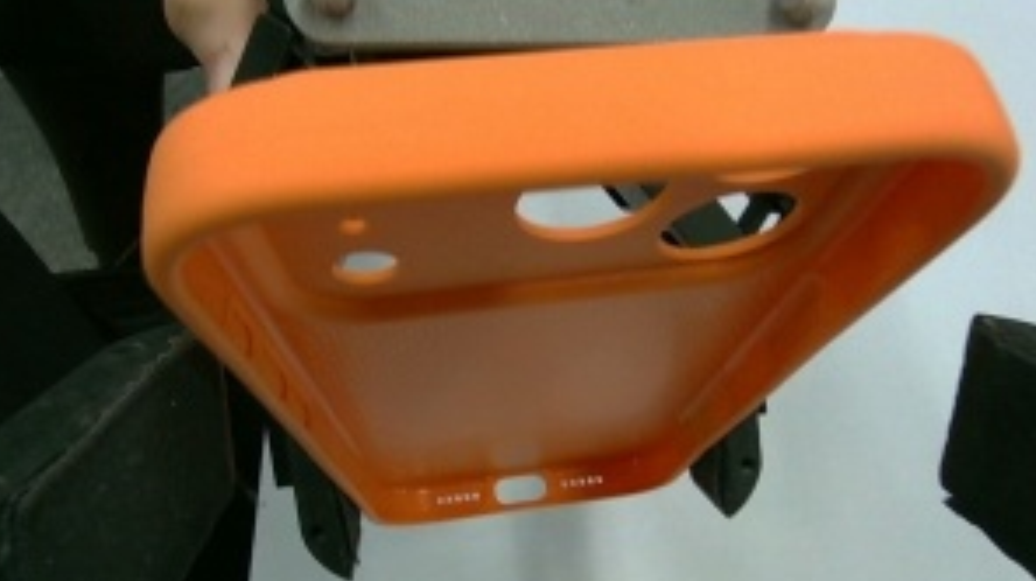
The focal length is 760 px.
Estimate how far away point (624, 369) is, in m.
0.114
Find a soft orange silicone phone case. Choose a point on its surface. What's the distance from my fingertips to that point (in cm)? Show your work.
Where the fingertips would meet: pixel (576, 341), depth ≈ 11.2 cm
Soft orange silicone phone case: pixel (505, 358), depth ≈ 9.9 cm
Ahead = object depth - fingertip depth = 9.9 - 11.2 = -1.3 cm
Right of the fingertips ≈ -1.0 cm
Down from the fingertips ≈ 0.2 cm
Total distance = √(ahead² + right² + down²) = √((-1.3)² + (-1.0)² + 0.2²) = 1.7 cm
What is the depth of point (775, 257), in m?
0.085
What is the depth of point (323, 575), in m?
0.230
